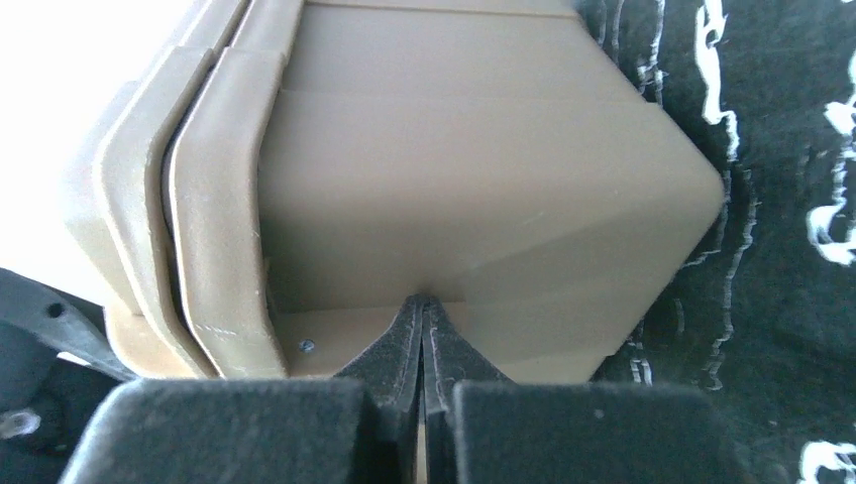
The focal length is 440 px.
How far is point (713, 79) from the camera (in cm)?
15.9
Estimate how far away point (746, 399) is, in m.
0.15
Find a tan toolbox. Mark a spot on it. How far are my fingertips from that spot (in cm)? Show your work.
Where the fingertips would meet: pixel (423, 302), depth ≈ 14.9 cm
Tan toolbox: pixel (360, 151), depth ≈ 12.3 cm
Ahead = object depth - fingertip depth = 12.3 - 14.9 = -2.6 cm
Right of the fingertips ≈ -1.7 cm
Down from the fingertips ≈ -4.6 cm
Straight-line distance = √(ahead² + right² + down²) = √((-2.6)² + (-1.7)² + (-4.6)²) = 5.6 cm
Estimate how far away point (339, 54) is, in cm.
16.2
